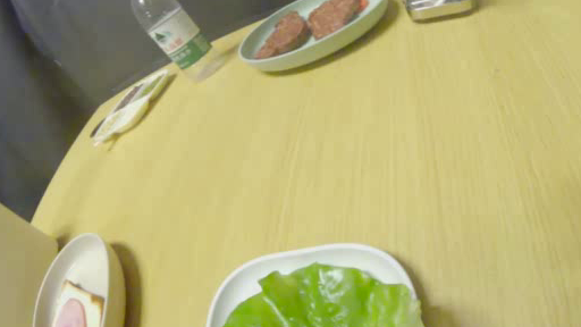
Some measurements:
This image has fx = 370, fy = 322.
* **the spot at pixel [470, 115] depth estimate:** 24.5 centimeters
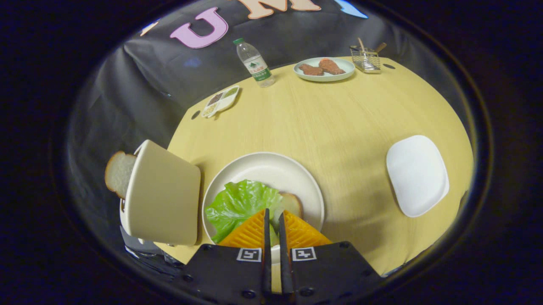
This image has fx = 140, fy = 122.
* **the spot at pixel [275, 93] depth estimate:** 39.0 centimeters
